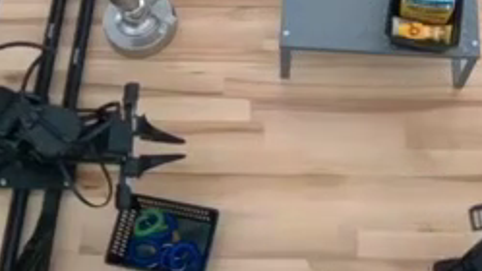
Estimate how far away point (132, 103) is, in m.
0.892
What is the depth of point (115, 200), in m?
0.856
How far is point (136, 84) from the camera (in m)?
0.900
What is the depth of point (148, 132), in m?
0.896
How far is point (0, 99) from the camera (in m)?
0.846
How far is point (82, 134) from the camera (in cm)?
86.4
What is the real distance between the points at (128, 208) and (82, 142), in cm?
11.2
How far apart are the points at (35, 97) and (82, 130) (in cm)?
7.7
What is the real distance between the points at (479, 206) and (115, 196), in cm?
49.8
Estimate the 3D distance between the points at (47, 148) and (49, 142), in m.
0.008
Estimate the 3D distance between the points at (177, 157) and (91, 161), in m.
0.119
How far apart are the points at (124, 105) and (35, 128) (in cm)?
14.0
